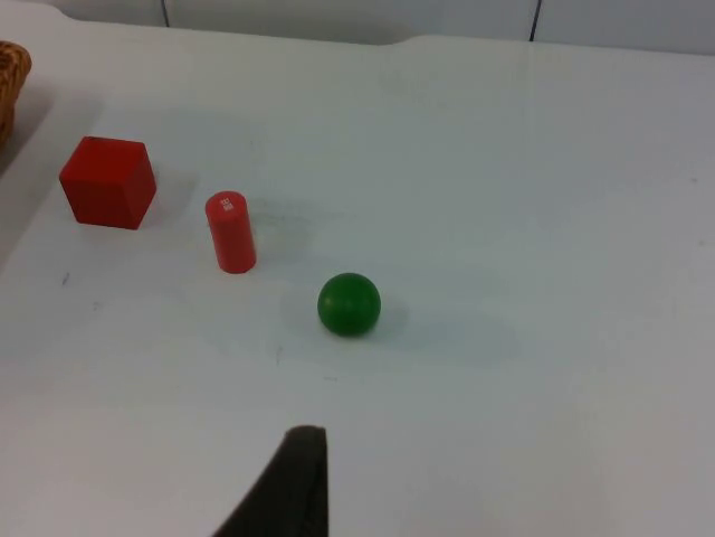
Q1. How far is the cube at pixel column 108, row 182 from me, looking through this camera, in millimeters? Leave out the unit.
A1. 504

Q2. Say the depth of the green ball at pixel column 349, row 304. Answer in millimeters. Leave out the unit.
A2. 451

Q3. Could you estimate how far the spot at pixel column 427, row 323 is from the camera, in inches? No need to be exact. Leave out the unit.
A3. 19

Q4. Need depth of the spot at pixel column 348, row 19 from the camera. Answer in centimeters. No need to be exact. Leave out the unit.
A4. 73

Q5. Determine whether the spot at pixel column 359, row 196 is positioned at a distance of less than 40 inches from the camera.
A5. yes

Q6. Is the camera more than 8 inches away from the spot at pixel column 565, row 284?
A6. yes

